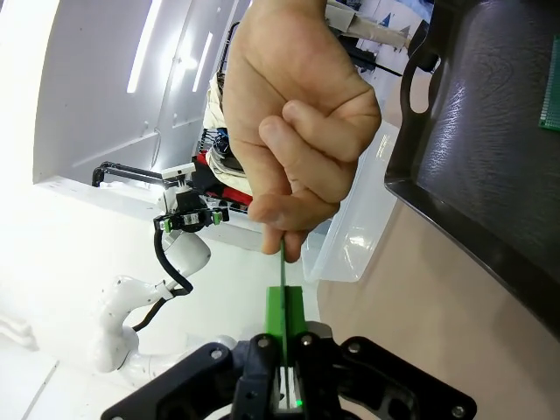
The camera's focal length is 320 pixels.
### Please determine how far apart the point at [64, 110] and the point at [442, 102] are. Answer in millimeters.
~2391 millimeters

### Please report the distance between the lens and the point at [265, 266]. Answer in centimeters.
Maybe 187.5 centimeters.

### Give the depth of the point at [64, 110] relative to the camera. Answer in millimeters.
It's 1816 millimeters away.

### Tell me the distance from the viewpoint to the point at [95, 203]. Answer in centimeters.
It's 177.2 centimeters away.

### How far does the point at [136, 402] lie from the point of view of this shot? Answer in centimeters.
Estimated at 8.0 centimeters.

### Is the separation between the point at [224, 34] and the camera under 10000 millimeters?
yes

